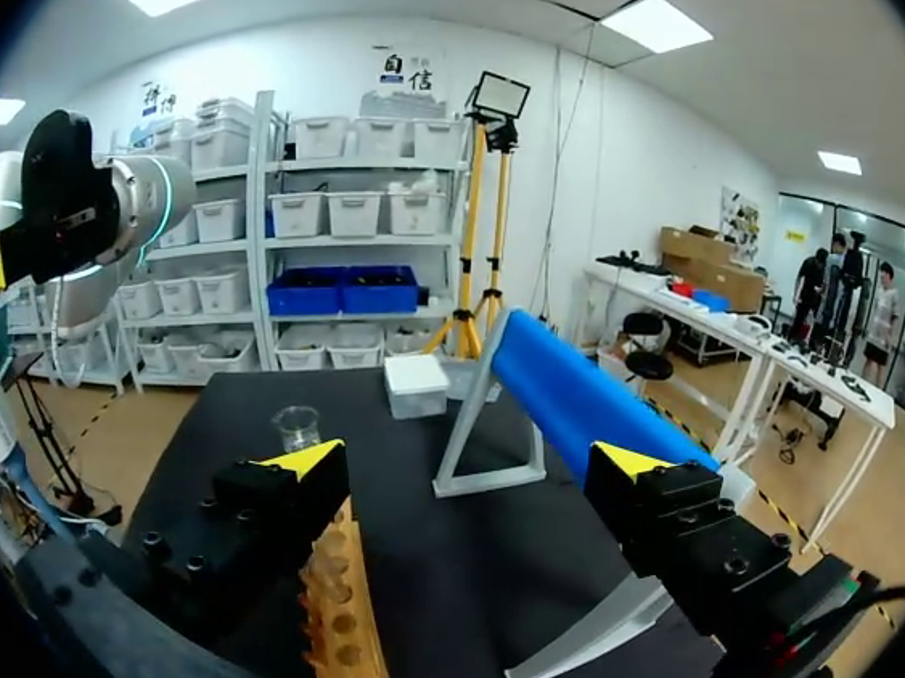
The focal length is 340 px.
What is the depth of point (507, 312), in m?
0.356
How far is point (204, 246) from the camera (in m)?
1.424
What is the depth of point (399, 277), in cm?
215.0
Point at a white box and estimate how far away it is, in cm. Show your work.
Pixel: (418, 383)
Endpoints: (386, 389), (449, 380)
Size in pixels = sqrt((449 - 386)^2 + (389 - 380)^2) = 64 px
Real size ≈ 11.5 cm
Distance from the camera = focal length * real size / size in pixels = 340 * 11.5 / 64 = 61.1 cm
